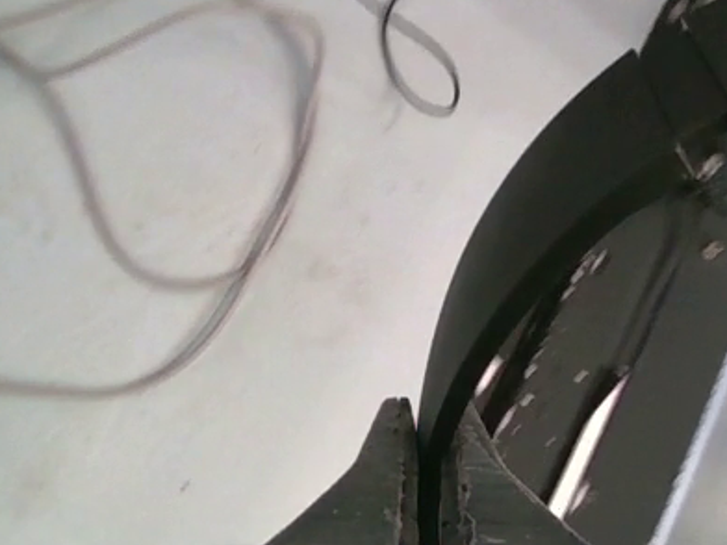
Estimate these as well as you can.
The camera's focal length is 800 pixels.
(1) how far is the point at <117, 477> from the point at <488, 80> in real life
Solution: Roughly 30.8 centimeters.
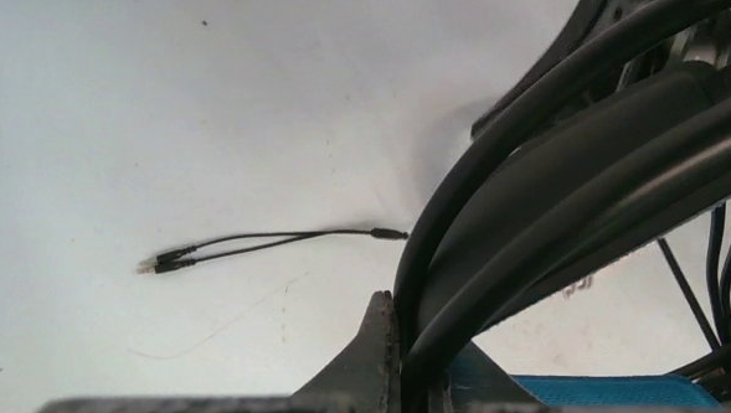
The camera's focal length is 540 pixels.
(2) how far is the point at <166, 145> from the blue padding at <590, 388> in real life
Solution: Roughly 47.8 centimeters.
